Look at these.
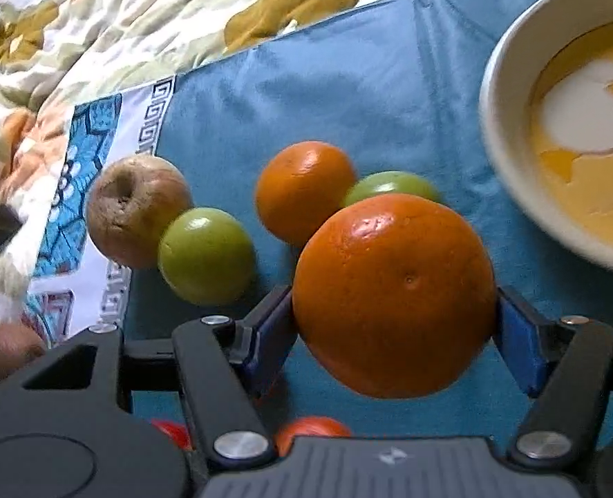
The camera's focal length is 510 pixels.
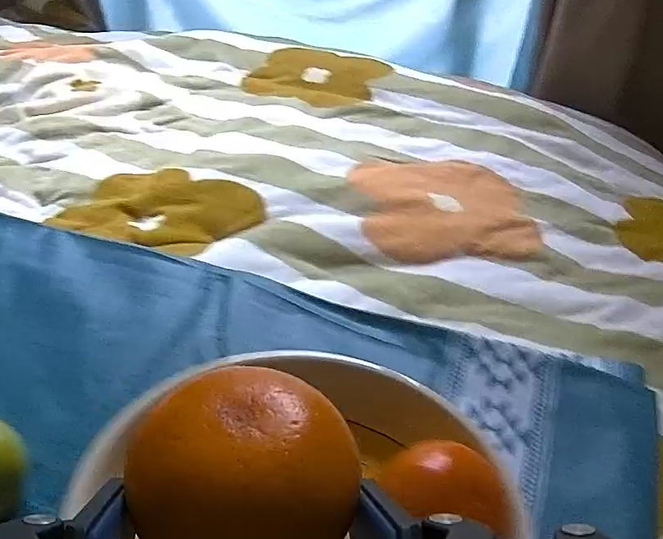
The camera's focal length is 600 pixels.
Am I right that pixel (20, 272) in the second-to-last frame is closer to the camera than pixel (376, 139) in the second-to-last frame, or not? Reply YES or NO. NO
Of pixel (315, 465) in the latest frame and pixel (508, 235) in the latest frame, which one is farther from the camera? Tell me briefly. Probably pixel (508, 235) in the latest frame.
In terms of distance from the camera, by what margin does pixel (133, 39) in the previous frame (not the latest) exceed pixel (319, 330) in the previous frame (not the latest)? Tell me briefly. 32.2 in behind.
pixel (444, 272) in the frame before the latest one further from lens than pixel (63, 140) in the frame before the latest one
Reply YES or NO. NO
